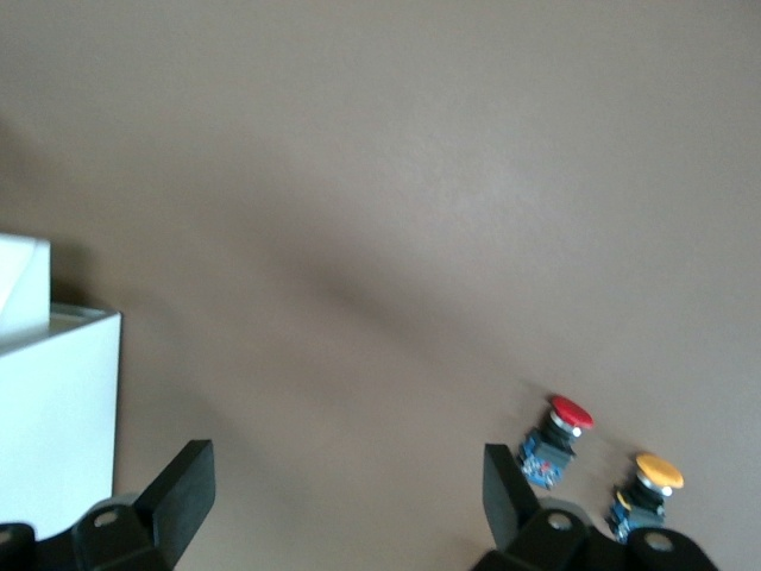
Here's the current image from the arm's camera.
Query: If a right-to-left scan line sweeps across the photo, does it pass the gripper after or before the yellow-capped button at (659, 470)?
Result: After
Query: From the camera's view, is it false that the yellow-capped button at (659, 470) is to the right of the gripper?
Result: No
